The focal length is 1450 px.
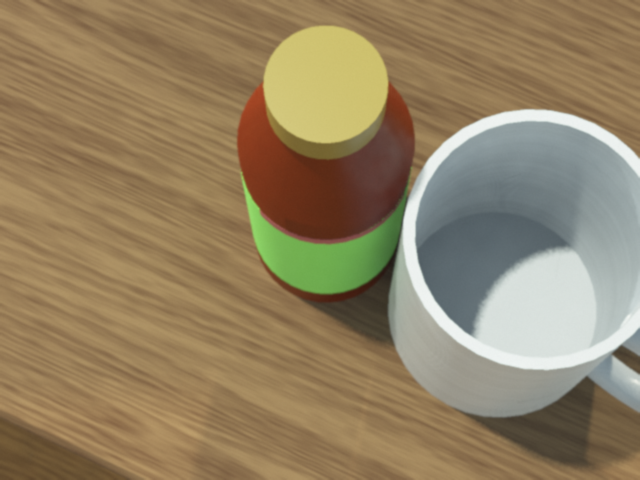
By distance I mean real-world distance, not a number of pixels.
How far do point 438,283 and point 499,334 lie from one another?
0.026 metres

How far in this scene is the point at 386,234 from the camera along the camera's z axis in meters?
0.425

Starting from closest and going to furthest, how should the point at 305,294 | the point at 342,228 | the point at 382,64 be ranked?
the point at 382,64 → the point at 342,228 → the point at 305,294

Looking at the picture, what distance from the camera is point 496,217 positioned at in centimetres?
48.6

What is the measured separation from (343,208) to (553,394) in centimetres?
10.3

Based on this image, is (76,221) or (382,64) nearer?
(382,64)

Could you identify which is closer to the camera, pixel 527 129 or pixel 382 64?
pixel 382 64

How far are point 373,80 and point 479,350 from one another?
79 mm

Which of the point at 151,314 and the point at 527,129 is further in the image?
the point at 151,314

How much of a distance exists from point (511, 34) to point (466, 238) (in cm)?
7.7

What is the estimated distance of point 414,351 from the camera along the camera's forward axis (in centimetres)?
44.3

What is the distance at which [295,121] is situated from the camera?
0.347m

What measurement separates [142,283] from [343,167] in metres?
0.139

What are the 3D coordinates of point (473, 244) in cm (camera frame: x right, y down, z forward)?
(5.1, 0.2, 48.4)

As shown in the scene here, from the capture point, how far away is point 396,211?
1.349 feet

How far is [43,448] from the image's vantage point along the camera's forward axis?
4.249 feet

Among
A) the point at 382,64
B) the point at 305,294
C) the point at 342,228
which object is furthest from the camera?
the point at 305,294

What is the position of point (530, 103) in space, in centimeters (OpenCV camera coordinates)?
(7.3, -4.7, 50.0)

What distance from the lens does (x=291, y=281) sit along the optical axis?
18.25 inches

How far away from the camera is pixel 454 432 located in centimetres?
47.2

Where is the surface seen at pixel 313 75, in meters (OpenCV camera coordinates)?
(-0.002, -0.040, 0.350)

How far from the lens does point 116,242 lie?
1.603ft

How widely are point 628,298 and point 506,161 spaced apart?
0.176 ft
